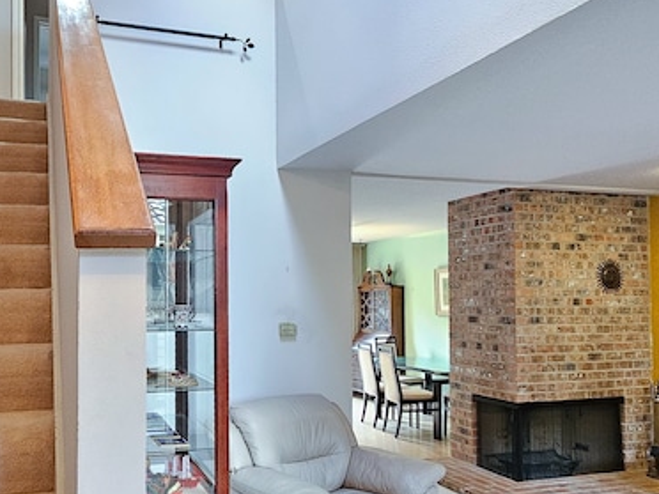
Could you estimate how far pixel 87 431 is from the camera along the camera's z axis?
1.01 metres

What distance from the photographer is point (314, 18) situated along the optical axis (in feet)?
11.0

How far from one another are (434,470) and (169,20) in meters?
2.85

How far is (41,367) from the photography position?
1.80m

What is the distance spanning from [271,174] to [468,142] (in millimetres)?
1196

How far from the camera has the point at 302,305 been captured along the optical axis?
3940 mm

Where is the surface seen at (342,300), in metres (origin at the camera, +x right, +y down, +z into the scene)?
(0.07, 0.33, 4.06)

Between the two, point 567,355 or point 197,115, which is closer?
point 197,115

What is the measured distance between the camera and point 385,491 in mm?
3434

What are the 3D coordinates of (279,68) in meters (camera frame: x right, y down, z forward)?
(-0.31, -1.06, 3.85)

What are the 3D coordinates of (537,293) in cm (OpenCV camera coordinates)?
(155, 35, 503)

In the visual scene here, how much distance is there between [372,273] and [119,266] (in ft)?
28.1

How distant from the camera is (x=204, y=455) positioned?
8.09 feet

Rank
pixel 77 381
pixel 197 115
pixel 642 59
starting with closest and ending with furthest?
pixel 77 381
pixel 642 59
pixel 197 115

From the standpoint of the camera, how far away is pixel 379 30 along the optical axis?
2.65m

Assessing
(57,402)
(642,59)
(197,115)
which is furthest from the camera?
(197,115)

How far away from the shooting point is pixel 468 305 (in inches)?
215

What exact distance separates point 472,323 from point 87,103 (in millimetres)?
4555

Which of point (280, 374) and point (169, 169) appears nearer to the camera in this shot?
point (169, 169)

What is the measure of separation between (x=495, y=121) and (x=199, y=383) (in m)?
1.67

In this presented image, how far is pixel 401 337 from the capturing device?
30.0 feet

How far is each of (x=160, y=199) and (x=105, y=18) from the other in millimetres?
1653

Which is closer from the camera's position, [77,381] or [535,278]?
[77,381]
